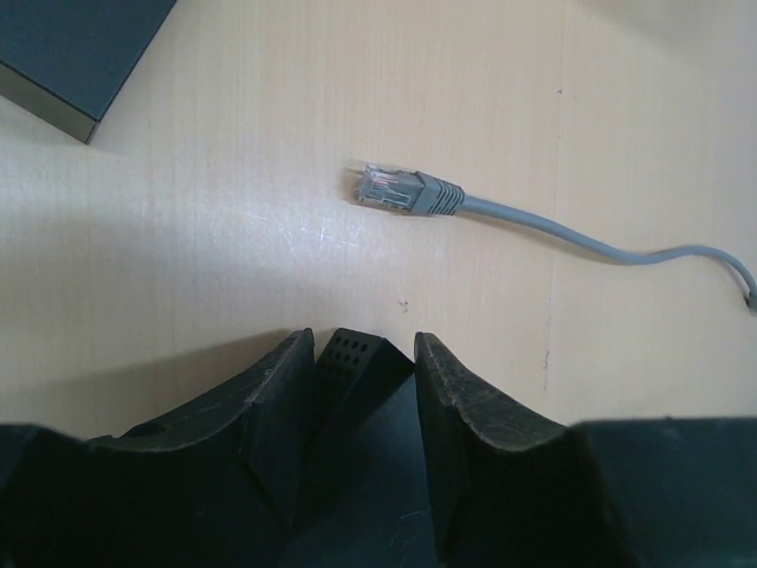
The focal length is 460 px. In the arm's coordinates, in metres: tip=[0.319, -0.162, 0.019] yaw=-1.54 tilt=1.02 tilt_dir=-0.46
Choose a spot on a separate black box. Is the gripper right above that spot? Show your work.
Separate black box: pixel (69, 52)
Spot straight below the gripper: (363, 340)
Offset right in the picture: about -0.078 m
Offset up in the picture: about 0.065 m
Picture right, in the arm's axes = (cos(yaw), sin(yaw)) = (cos(-1.54), sin(-1.54)) = (0.031, -1.000)
Picture up, in the arm's axes = (-sin(yaw), cos(yaw)) = (1.000, 0.031)
Move = offset right * picture right + offset up * picture up = -0.078 * (0.031, -1.000) + 0.065 * (1.000, 0.031) = (0.063, 0.080) m
Target = tip + move = (0.319, -0.162) + (0.063, 0.080) = (0.382, -0.082) m
Length of the move = sqrt(0.063^2 + 0.080^2) = 0.102 m
Lined up (within 0.02 m)? 0.102 >= 0.02, so no
